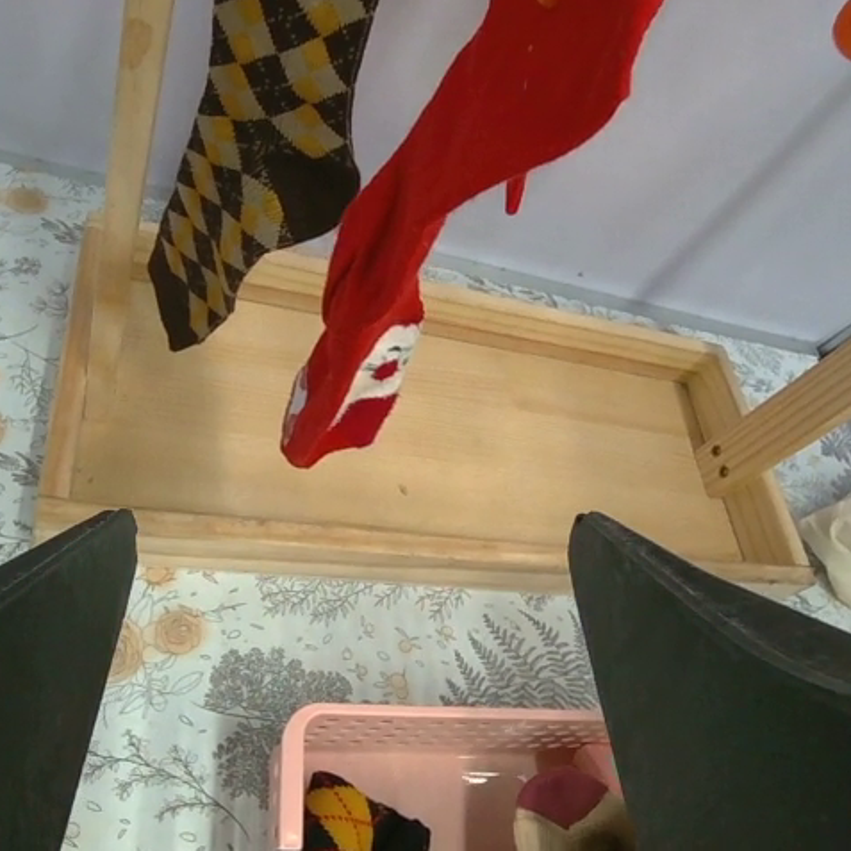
Give the along-axis distance from the fingertip plane to the argyle sock at x=343, y=810.
Answer:
2.1 centimetres
